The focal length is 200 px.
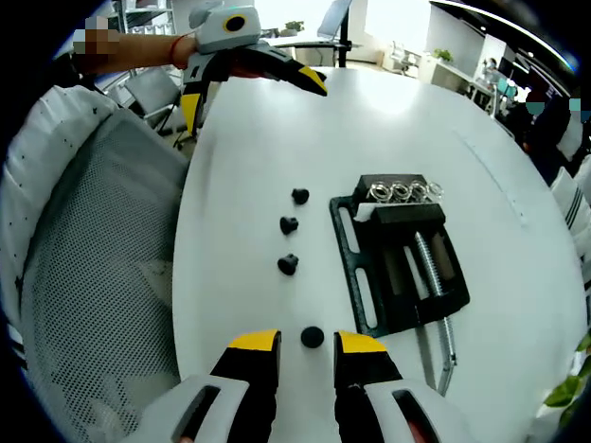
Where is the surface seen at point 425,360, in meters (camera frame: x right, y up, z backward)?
(0.122, -0.128, -0.126)

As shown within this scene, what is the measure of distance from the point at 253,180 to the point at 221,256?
0.107 meters

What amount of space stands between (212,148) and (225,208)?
14.1cm

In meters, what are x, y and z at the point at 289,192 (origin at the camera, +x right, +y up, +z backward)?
(-0.007, 0.034, -0.235)

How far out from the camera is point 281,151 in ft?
0.915

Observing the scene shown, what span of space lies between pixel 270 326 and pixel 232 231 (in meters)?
0.106

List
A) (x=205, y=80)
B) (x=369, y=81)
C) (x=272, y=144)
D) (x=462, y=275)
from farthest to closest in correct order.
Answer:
(x=369, y=81) → (x=272, y=144) → (x=205, y=80) → (x=462, y=275)

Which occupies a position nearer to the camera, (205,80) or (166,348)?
(166,348)

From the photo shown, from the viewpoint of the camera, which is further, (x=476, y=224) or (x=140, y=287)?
(x=476, y=224)

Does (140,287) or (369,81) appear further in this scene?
(369,81)

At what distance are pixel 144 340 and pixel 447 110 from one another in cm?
85.1

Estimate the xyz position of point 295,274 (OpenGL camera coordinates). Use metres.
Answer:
(0.000, -0.048, -0.181)

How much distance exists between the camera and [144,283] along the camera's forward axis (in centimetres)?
16.9

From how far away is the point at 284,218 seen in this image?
0.199 metres

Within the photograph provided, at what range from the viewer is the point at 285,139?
29.7 centimetres

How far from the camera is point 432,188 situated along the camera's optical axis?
0.549 ft

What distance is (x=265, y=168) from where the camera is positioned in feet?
0.855

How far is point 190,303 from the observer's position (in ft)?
0.547

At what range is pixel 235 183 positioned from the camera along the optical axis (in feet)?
0.813

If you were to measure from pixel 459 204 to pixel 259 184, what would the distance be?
28.6cm

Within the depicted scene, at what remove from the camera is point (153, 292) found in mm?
174

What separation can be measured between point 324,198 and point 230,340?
0.178 m

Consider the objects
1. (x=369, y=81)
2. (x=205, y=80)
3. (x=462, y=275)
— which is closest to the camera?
(x=462, y=275)
